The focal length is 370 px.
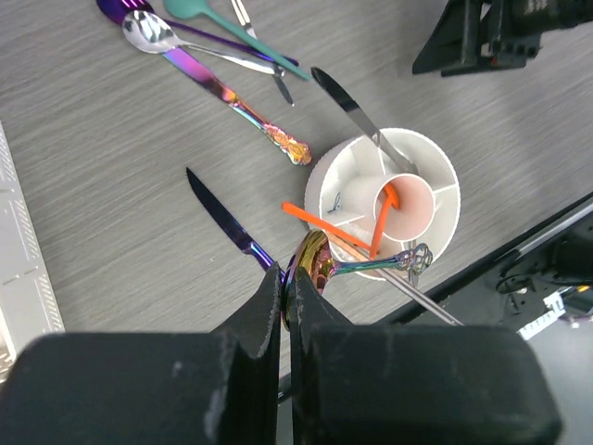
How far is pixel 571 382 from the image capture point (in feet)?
1.802

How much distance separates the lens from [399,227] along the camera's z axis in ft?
1.185

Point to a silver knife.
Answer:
[352, 107]

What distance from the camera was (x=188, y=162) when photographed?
1.319 feet

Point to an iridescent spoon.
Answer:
(366, 264)

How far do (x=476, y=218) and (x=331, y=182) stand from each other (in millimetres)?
218

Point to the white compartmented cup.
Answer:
[435, 185]

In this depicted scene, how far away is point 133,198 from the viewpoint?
1.296 feet

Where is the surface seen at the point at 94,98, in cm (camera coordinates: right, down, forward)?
(-21.1, -13.1, 37.5)

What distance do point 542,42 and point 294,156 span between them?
36.7 centimetres

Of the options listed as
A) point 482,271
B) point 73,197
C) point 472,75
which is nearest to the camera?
point 73,197

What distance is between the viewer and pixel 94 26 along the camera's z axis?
367 mm

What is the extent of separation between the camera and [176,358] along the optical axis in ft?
0.105

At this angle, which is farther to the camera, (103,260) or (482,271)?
(482,271)

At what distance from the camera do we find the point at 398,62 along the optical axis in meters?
0.437

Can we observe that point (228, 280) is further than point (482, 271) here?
No

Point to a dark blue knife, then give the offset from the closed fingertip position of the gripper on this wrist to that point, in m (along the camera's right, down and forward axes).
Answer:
(220, 221), offset (-0.084, -0.022, 0.265)

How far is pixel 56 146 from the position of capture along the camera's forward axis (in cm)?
37.4

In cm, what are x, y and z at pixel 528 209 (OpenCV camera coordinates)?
(32.0, -2.1, 49.9)

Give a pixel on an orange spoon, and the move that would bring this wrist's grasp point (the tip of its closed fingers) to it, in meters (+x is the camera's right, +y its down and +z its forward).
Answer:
(382,218), offset (0.082, -0.024, 0.189)

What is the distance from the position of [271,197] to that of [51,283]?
0.257 metres

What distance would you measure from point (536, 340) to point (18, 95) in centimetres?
71.8
